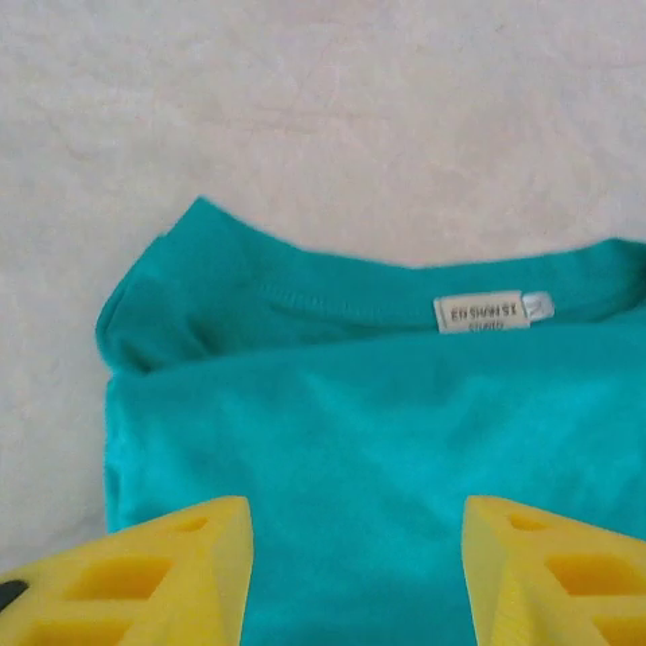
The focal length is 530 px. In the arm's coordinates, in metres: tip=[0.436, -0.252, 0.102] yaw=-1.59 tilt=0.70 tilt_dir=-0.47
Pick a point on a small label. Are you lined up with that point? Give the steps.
Small label: pixel (497, 310)
Spot straight below the gripper: (292, 488)
Gap right in the image ≈ 0.081 m
Gap up in the image ≈ 0.056 m
Image right, in the arm's axes = (cos(yaw), sin(yaw)) = (cos(-1.59), sin(-1.59)) = (-0.019, -1.000)
Image up, in the arm's axes = (-sin(yaw), cos(yaw)) = (1.000, -0.019)
Move = gap right × image right + gap up × image up = 0.081 × (-0.019, -1.000) + 0.056 × (1.000, -0.019) = (0.054, -0.082) m
Target = tip + move = (0.436, -0.252) + (0.054, -0.082) = (0.490, -0.334) m
Distance to move = √(0.054² + (-0.082)²) = 0.098 m
Lined up (within 0.02 m)? 0.098 ≥ 0.02, so no
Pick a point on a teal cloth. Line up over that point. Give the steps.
Teal cloth: pixel (287, 377)
Spot straight below the gripper: (292, 488)
Gap right in the image ≈ -0.003 m
Gap up in the image ≈ 0.029 m
Image right, in the arm's axes = (cos(yaw), sin(yaw)) = (cos(-1.59), sin(-1.59)) = (-0.019, -1.000)
Image up, in the arm's axes = (-sin(yaw), cos(yaw)) = (1.000, -0.019)
Move = gap right × image right + gap up × image up = -0.003 × (-0.019, -1.000) + 0.029 × (1.000, -0.019) = (0.029, 0.002) m
Target = tip + move = (0.436, -0.252) + (0.029, 0.002) = (0.465, -0.250) m
Distance to move = √(0.029² + 0.002²) = 0.029 m
Lined up before moving (within 0.02 m)? 0.029 ≥ 0.02, so no
